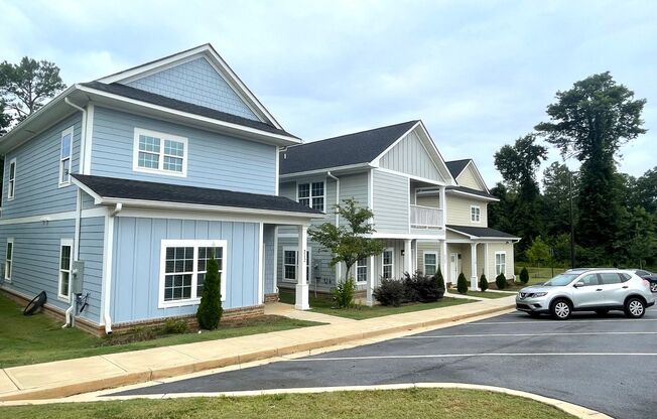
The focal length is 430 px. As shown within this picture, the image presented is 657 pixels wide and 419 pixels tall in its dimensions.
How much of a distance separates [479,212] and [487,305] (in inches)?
608

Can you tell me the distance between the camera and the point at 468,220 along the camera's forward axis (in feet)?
103

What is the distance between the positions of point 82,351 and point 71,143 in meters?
7.25

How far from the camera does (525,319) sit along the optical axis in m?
15.5

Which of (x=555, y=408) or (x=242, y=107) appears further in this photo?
(x=242, y=107)

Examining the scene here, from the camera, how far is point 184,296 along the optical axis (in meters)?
12.3

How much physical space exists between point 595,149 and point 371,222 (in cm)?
4308

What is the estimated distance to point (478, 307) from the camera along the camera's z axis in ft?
59.3

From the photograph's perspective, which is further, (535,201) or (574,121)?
(535,201)

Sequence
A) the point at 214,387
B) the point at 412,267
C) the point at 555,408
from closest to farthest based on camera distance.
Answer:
the point at 555,408
the point at 214,387
the point at 412,267

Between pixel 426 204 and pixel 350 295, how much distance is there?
1363cm

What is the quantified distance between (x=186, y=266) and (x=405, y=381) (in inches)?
301

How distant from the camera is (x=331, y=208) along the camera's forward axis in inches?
823

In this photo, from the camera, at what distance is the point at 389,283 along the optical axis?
18.5 metres

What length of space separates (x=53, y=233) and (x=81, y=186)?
4.52 metres

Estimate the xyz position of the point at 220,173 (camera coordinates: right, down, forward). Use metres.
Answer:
(-3.82, -1.26, 15.16)

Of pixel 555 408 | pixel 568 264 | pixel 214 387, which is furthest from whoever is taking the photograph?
pixel 568 264

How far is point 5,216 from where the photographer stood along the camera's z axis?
1970 cm

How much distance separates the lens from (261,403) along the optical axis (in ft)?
19.0

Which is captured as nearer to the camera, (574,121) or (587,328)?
(587,328)

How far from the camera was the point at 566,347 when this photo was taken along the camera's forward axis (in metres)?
9.99

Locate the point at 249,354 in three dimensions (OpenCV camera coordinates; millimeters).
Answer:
(-1627, 2975, 8852)

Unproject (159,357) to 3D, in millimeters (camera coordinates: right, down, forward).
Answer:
(-3334, 2916, 8500)
